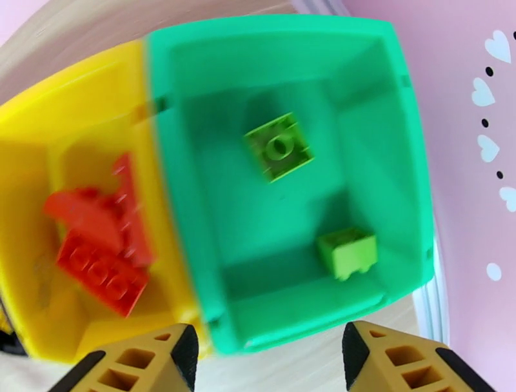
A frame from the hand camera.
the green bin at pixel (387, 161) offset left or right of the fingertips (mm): right 65
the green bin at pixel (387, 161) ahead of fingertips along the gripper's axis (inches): 3
